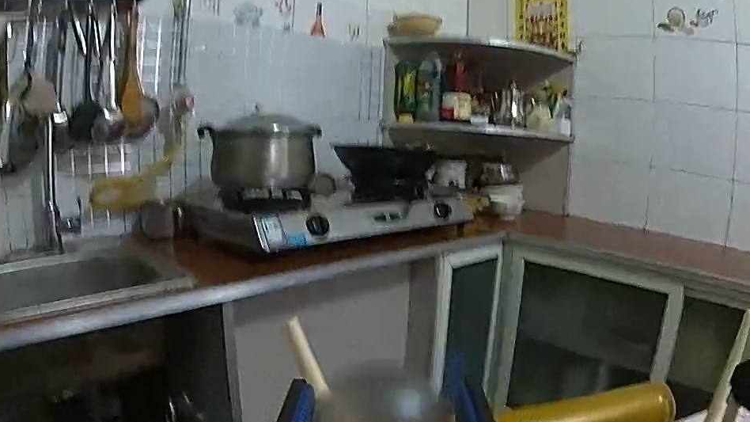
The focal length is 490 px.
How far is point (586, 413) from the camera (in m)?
0.161
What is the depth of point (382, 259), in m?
1.052
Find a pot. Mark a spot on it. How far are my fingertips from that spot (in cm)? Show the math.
Where the fingertips would meet: pixel (382, 401), depth ≈ 13.1 cm
Pot: pixel (263, 149), depth ≈ 100.9 cm
Forward = object depth - fingertip depth = 100.9 - 13.1 = 87.8 cm
Right of the fingertips ≈ -25.8 cm
Down from the fingertips ≈ -30.2 cm
Distance = √(forward² + right² + down²) = √(87.8² + (-25.8)² + (-30.2)²) = 96.4 cm
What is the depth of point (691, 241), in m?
1.441
